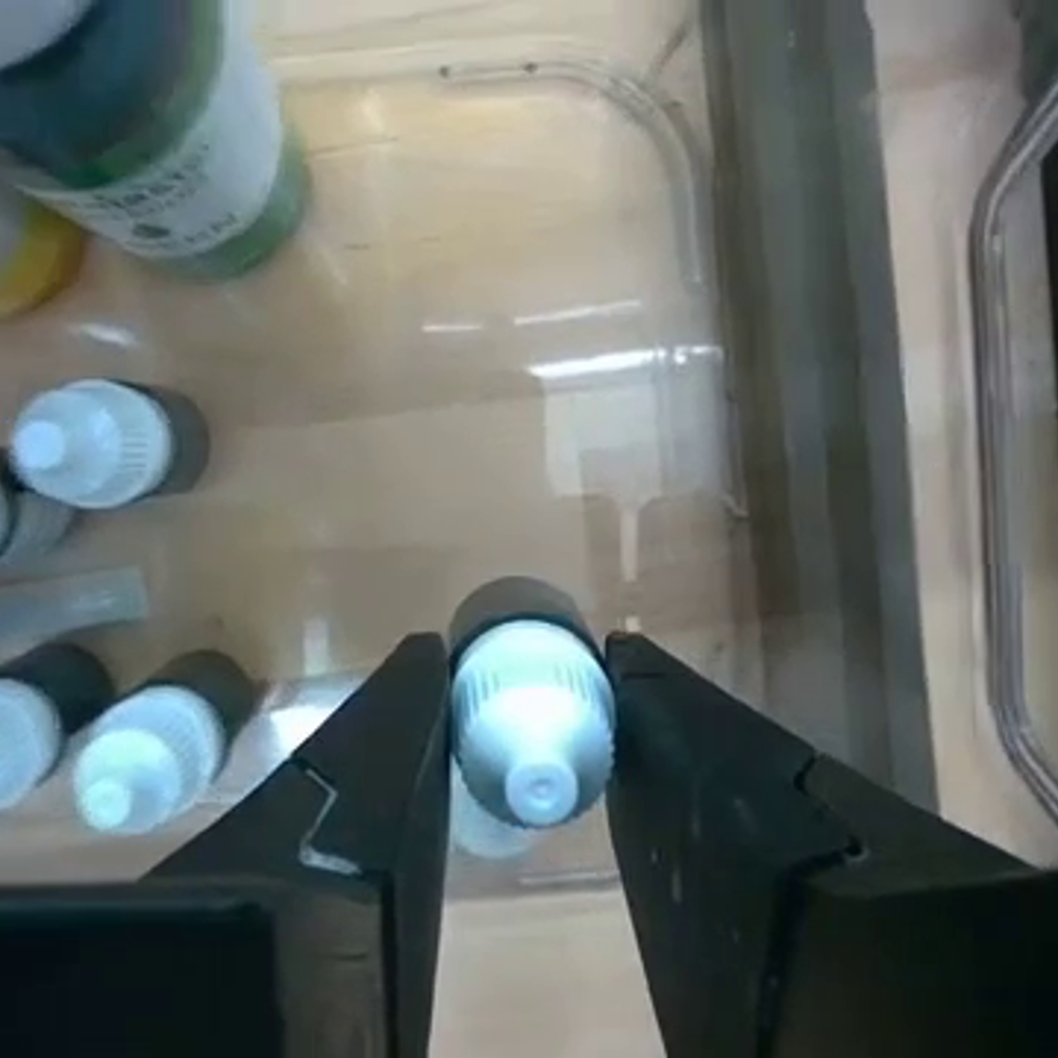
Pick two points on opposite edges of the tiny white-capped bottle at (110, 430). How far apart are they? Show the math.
Actual size ~ 1.7 cm
Edges: (110, 380), (110, 506)
Size in pixels = 506 - 380 = 126 px
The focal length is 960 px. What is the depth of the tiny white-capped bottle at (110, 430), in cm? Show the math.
Depth = focal length * actual size / size in pixels = 960 * 1.7 / 126 = 13.0 cm
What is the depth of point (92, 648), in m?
0.172
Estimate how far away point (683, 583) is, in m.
0.173
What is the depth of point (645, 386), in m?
0.170
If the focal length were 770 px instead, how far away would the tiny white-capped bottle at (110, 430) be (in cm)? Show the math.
Depth = focal length * actual size / size in pixels = 770 * 1.7 / 126 = 10.4 cm
